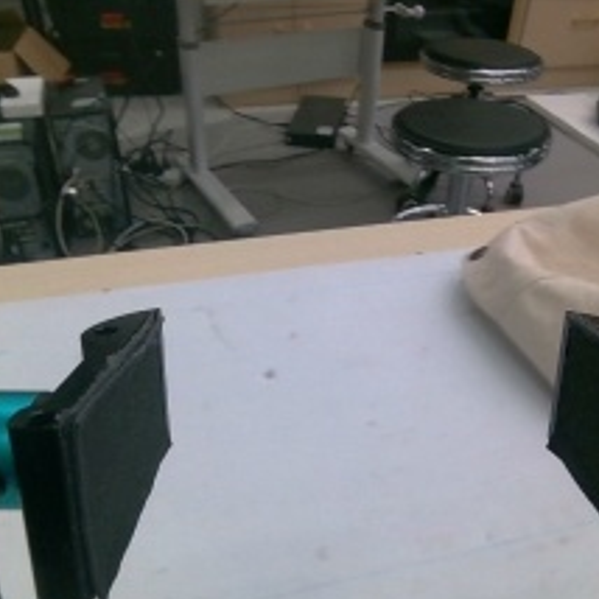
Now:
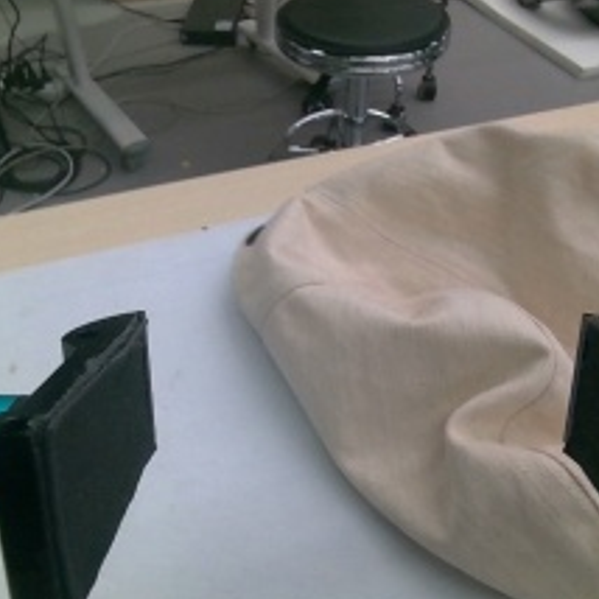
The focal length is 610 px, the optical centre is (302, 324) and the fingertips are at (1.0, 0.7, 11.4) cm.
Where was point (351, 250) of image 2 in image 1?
[556, 268]
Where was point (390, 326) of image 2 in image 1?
out of view
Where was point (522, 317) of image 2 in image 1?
out of view
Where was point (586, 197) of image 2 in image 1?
out of view
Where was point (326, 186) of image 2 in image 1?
[537, 218]
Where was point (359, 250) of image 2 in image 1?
[563, 269]
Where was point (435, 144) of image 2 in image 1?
out of view
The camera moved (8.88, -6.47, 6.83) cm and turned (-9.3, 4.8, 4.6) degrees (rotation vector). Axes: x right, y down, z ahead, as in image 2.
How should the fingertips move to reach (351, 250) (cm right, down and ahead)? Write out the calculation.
Same point in image 1: (556, 268)
Lens distortion: small
With the camera's turn undone = (556, 268) rotated by (9.3, -4.8, -4.6) degrees = (495, 151)
Parallax in x = 495 - 351 = 144 px
Pixels from centre = 495 - 302 = 193 px
Depth = (focal length * move right - pixels from centre * move ahead) / parallax = (610 * 8.88 - 193 * 6.83) / 144 = (5416.8 - 1318.19) / 144 = 4098.61 / 144 = 28.5 cm
Right of the camera = (x - centre x) * depth / focal length = (351 - 302) * 28.5 / 610 = 2.3 cm
Down from the camera = (y - centre y) * depth / focal length = (250 - 324) * 28.5 / 610 = -3.5 cm
From the fingertips = (right, down, depth) - fingertips = (2.3, -3.5, 28.5) - (1.0, 0.7, 11.4) = (1.3, -4.2, 17.1) cm
Between the fingers? no
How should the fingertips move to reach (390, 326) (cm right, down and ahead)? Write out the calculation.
Same point in image 1: out of view, so can't triangulate
Estimated depth ~ 20.5 cm
Right of the camera = (x - centre x) * depth / focal length = (390 - 302) * 20.5 / 610 = 3.0 cm
Down from the camera = (y - centre y) * depth / focal length = (326 - 324) * 20.5 / 610 = 0.1 cm
From the fingertips = (right, down, depth) - fingertips = (3.0, 0.1, 20.5) - (1.0, 0.7, 11.4) = (2.0, -0.6, 9.1) cm
Between the fingers? no
